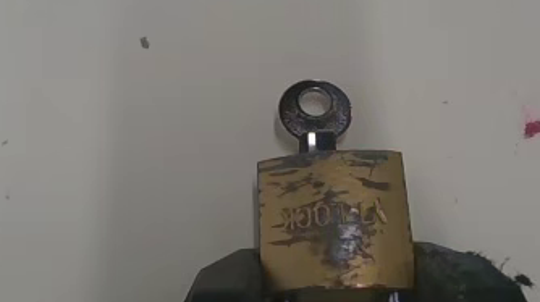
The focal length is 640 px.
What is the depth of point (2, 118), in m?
0.116
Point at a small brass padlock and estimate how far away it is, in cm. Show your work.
Location: (337, 244)
Edges: (261, 253), (413, 249)
Apparent size = sqrt((413 - 261)**2 + (253 - 249)**2) = 152 px
True size ~ 2.2 cm
Depth = focal length * true size / apparent size = 640 * 2.2 / 152 = 9.3 cm
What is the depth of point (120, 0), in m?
0.124
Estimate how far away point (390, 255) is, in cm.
9.1
